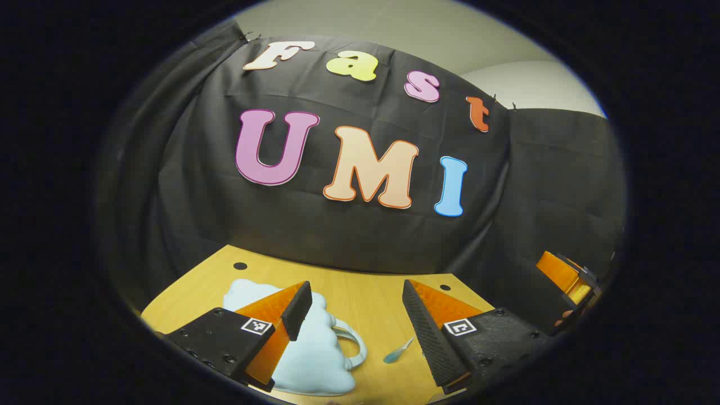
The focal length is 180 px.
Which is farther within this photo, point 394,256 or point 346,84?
point 394,256

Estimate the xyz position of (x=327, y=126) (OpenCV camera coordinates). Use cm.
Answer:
(-11.1, -31.0, 55.9)

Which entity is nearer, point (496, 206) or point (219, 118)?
point (219, 118)

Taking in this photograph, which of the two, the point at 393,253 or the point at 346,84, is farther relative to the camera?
the point at 393,253

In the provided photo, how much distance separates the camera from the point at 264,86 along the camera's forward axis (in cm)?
46.5

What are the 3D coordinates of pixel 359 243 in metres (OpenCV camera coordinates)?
(-0.003, 0.167, 0.682)

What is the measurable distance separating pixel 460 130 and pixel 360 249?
29.10 inches

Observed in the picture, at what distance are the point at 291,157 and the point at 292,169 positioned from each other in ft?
0.145

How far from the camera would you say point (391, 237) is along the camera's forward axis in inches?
27.25

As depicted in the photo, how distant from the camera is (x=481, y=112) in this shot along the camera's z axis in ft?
2.119

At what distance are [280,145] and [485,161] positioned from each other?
2.894 ft

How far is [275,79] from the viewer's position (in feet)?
1.520

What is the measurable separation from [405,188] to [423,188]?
8.6cm

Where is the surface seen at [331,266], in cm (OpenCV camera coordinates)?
(-11.6, 28.4, 69.3)

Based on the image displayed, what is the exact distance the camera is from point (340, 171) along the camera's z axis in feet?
2.015

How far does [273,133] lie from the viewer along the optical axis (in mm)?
530

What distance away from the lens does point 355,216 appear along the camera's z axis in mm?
657

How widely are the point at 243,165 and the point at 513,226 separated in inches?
45.35

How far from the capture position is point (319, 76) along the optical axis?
497 mm

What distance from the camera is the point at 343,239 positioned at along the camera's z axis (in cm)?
67.0

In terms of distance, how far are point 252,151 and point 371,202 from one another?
48.7 cm
